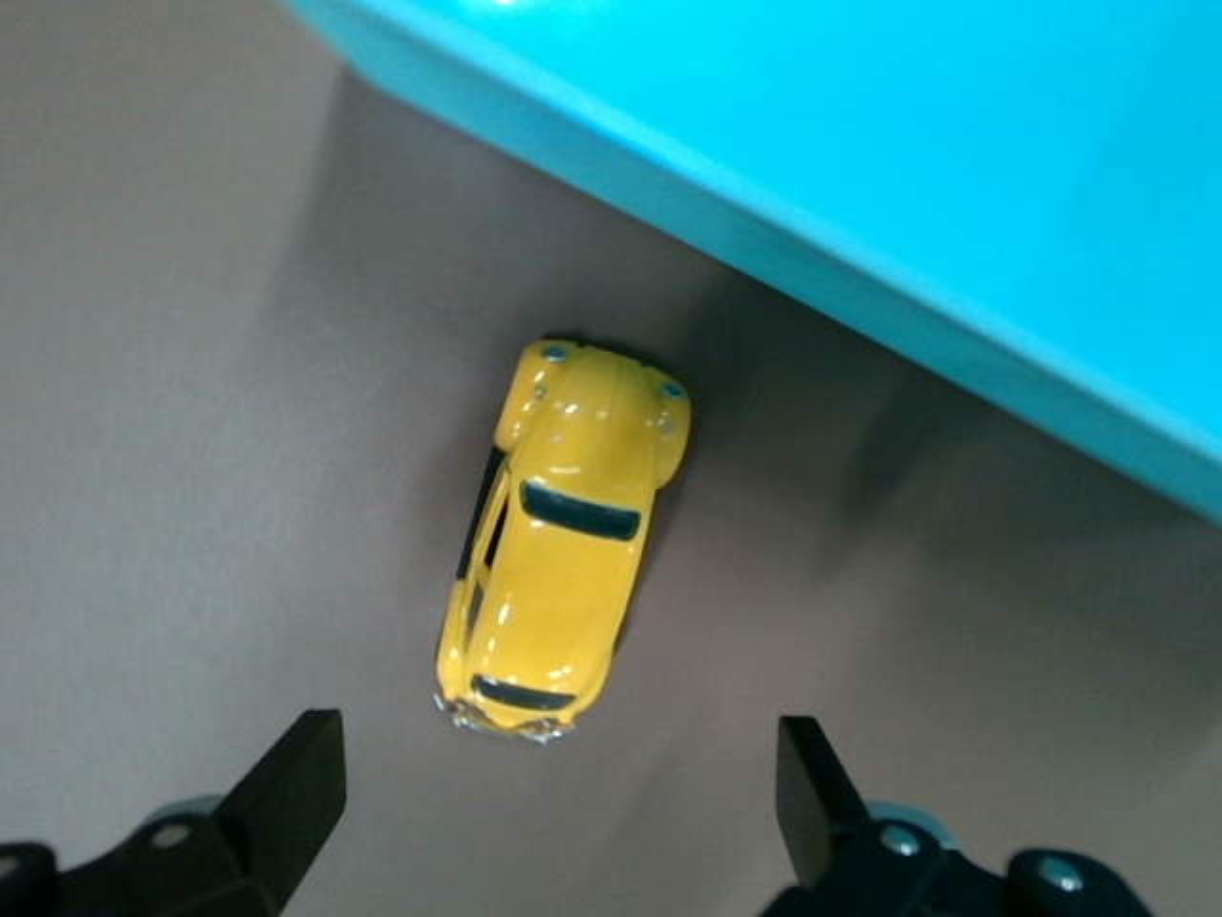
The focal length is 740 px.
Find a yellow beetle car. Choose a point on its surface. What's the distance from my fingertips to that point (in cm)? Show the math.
Where the fingertips would meet: pixel (566, 730), depth ≈ 16.4 cm
Yellow beetle car: pixel (592, 428), depth ≈ 18.2 cm
Ahead = object depth - fingertip depth = 18.2 - 16.4 = 1.8 cm
Right of the fingertips ≈ 0.5 cm
Down from the fingertips ≈ -6.8 cm
Distance = √(ahead² + right² + down²) = √(1.8² + 0.5² + (-6.8)²) = 7.1 cm
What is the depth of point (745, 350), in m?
0.20
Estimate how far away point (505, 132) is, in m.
0.17
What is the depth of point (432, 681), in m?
0.21
